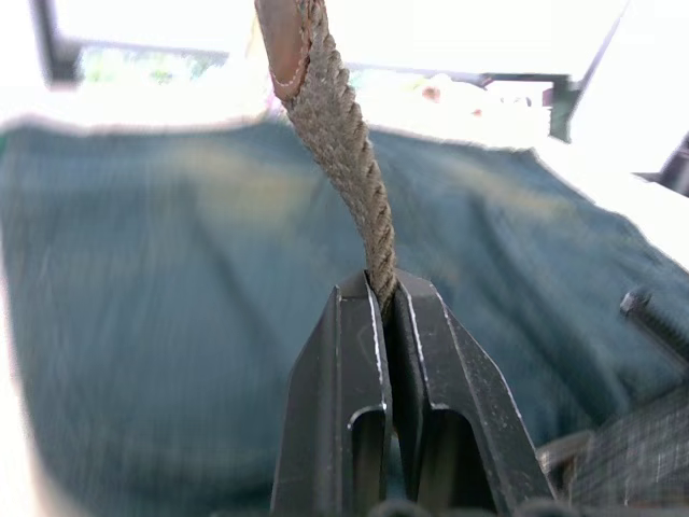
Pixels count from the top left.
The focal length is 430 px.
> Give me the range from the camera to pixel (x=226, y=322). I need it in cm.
22.0 cm or so.
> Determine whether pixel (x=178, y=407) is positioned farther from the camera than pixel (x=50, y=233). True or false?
False.
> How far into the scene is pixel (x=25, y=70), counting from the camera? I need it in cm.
Around 56.4 cm.
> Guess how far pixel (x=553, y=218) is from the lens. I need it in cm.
Looks like 40.9 cm.
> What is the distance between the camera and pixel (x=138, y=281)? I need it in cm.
22.7 cm or so.
